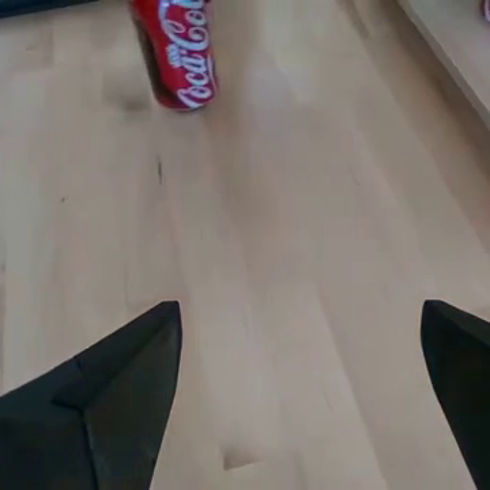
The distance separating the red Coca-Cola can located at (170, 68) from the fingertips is 350 millimeters.
